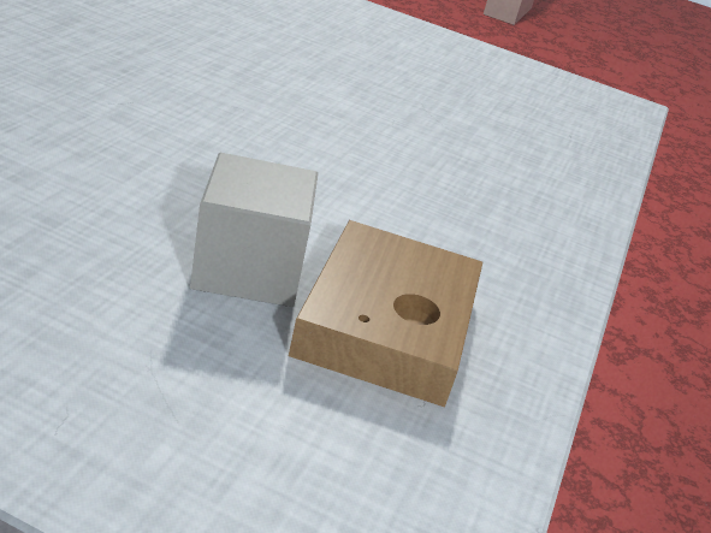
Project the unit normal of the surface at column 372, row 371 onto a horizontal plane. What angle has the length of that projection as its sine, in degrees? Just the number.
90
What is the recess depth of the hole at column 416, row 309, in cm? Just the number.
0.8
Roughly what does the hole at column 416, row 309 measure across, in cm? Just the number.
2.2
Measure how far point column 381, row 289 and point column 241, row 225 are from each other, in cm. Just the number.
7.1
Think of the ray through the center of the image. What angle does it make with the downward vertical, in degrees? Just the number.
55
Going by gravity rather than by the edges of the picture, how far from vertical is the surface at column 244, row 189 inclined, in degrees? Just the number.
90
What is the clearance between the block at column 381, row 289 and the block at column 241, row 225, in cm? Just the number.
0.8
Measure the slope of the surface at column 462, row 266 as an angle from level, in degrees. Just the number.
0
